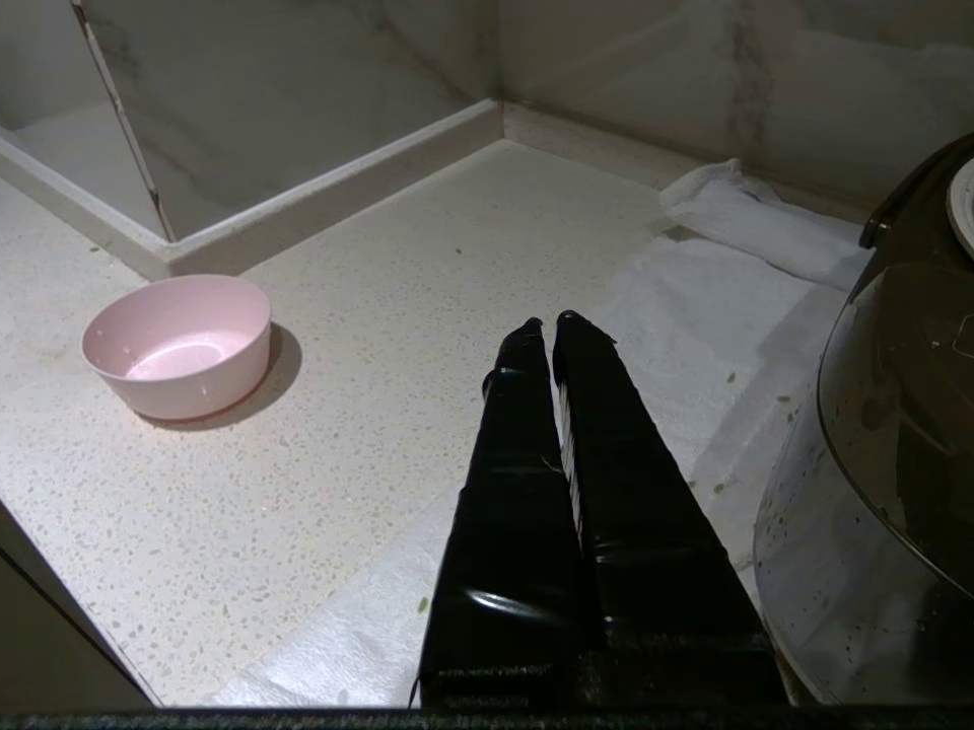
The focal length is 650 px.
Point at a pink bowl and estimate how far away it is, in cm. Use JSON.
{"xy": [177, 338], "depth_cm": 48.8}
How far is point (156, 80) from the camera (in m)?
0.461
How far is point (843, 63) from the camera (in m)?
0.520
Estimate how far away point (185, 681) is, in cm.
31.4
